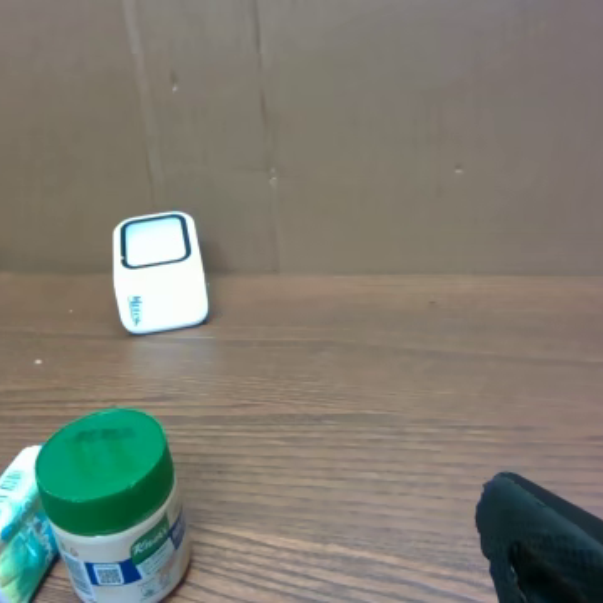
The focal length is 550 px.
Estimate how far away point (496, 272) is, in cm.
57.5
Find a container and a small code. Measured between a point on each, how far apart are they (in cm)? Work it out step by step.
Container: pixel (104, 463), depth ≈ 26.0 cm
Small code: pixel (109, 572), depth ≈ 25.7 cm
Gap in the image plane ≈ 5.1 cm
Depth gap = 26.0 - 25.7 = 0.3 cm
Straight-line distance = √(gap in the image plane² + depth gap²) = √(5.1² + 0.3²) = 5.1 cm
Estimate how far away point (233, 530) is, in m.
0.318
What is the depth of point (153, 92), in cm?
61.1
